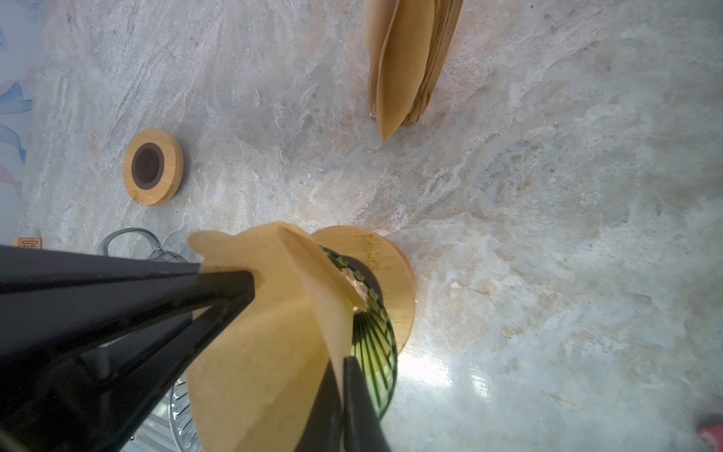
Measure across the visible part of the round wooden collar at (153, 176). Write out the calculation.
Real size: about 9.9 cm
Endpoints: (153, 128), (153, 205)
Apparent size = 205 - 128 = 77 px
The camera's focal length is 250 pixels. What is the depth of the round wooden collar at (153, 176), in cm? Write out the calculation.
Distance from the camera = focal length * real size / apparent size = 250 * 9.9 / 77 = 32.1 cm
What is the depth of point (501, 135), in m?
0.241
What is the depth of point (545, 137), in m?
0.230
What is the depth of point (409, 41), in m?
0.196
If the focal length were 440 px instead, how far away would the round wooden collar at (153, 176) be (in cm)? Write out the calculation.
Distance from the camera = focal length * real size / apparent size = 440 * 9.9 / 77 = 56.6 cm
